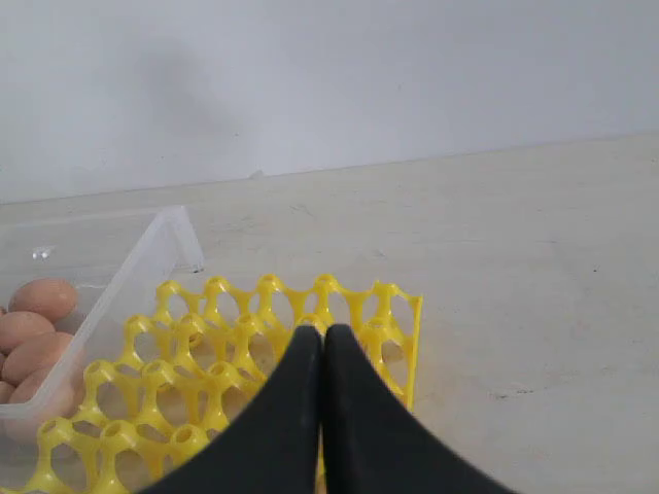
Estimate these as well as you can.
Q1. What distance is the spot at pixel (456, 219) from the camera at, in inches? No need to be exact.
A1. 21 inches

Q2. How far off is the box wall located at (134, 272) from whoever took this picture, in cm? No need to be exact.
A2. 44 centimeters

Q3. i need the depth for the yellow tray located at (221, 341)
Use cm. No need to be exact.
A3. 40 centimeters

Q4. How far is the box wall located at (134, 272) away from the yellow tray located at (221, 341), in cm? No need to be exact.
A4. 10 centimeters

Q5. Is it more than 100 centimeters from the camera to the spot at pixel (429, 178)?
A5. No

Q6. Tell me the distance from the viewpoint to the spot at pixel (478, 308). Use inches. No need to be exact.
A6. 16 inches

